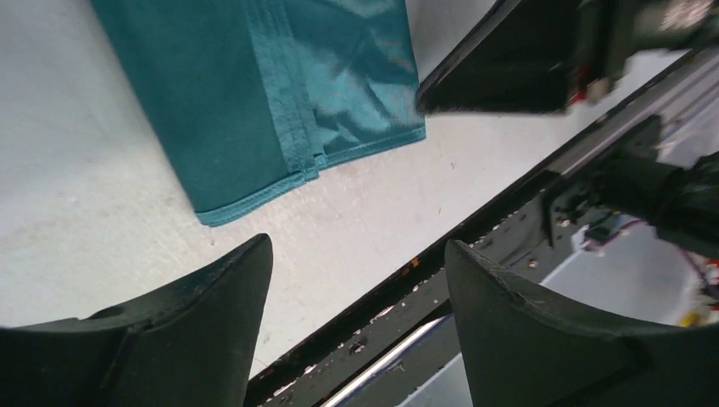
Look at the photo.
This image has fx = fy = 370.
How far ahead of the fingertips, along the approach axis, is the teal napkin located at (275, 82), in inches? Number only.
4.0
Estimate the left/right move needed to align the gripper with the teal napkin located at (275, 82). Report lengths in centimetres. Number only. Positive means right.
-4.6
